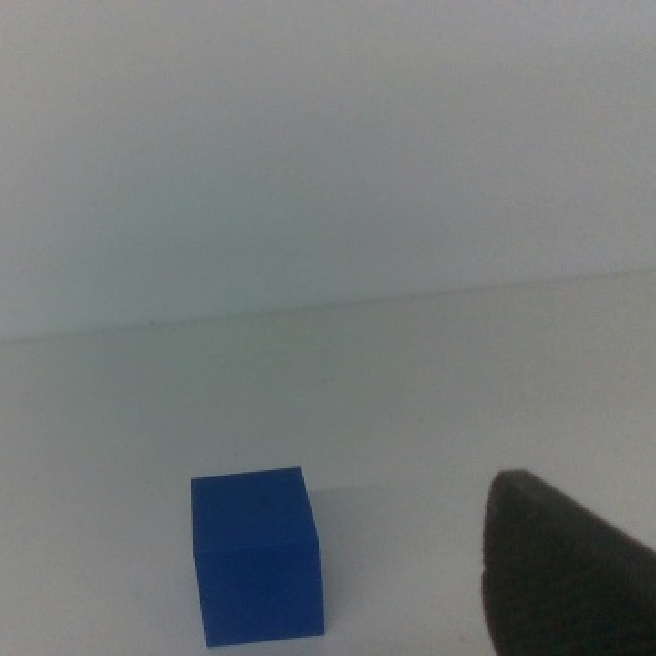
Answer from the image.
To point the jaws dead-on at the blue cube, how much should they move horizontally and vertically in the gripper frame? Give it in inches. Number only. Positive means right and down.
(0.6, 4.9)
Along the direction of approach, how far does the blue cube lie ahead of the tips? Give it in inches. Number only.
6.6
